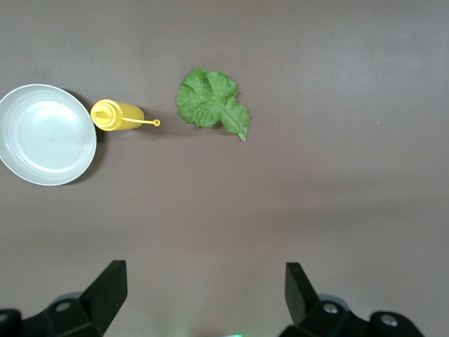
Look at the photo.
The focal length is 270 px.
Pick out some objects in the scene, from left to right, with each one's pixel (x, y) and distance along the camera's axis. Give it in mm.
- white plate: [48, 137], 545 mm
- yellow squeeze bottle: [109, 115], 403 mm
- green lettuce leaf: [205, 97], 538 mm

